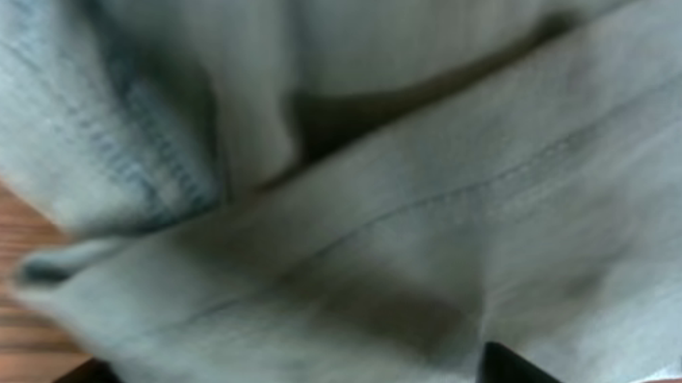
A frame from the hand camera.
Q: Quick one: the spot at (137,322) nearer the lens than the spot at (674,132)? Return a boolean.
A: True
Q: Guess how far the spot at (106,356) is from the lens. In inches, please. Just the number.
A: 3.0
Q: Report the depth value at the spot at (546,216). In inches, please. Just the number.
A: 4.0
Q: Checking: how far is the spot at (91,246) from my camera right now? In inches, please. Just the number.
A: 2.7
